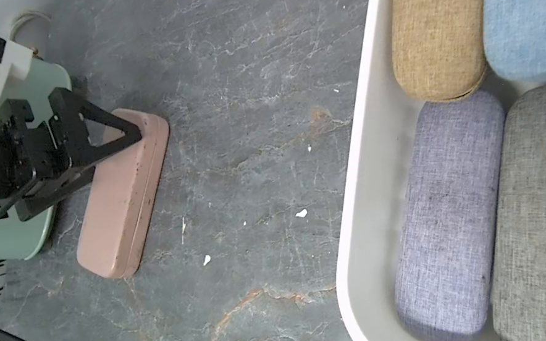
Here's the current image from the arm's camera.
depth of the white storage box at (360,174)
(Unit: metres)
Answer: around 0.258 m
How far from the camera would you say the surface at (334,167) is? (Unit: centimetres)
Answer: around 35.1 cm
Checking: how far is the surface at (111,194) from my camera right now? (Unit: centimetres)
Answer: around 48.7 cm
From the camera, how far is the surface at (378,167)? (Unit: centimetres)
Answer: around 27.2 cm
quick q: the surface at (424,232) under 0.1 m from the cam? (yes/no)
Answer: no
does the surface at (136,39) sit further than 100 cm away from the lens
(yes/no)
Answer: no
